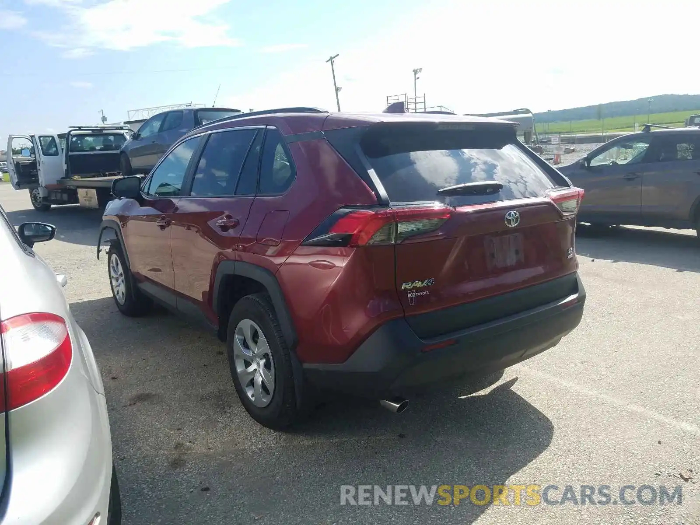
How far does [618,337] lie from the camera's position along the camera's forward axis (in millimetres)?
4766

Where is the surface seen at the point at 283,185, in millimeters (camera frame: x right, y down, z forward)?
(-372, -428, 3191)

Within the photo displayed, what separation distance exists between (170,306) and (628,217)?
731cm

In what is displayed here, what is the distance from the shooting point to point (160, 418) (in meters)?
3.61

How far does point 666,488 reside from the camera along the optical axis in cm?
278

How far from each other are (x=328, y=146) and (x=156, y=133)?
9.91m

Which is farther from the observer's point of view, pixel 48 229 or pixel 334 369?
pixel 48 229

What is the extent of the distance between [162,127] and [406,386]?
10544 millimetres

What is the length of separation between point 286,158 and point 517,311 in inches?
60.2

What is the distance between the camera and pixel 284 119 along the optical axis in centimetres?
335

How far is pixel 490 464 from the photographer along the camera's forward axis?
3.02 meters

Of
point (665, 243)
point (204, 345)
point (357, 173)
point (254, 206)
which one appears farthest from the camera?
point (665, 243)

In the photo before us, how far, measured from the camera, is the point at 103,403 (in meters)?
2.22

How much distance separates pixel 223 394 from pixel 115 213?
2.47 metres

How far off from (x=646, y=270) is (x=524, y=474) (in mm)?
4974

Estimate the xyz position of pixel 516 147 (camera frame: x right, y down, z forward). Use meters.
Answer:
(1.04, -0.72, 3.58)

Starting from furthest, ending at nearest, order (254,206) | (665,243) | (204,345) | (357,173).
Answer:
(665,243) → (204,345) → (254,206) → (357,173)

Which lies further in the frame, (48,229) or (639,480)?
(48,229)

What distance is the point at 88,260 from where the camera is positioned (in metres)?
8.88

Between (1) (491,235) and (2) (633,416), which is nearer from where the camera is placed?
(1) (491,235)

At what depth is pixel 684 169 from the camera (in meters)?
8.25

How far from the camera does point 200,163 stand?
163 inches

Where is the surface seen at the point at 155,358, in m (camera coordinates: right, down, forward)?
(-1.57, 0.78, 4.62)
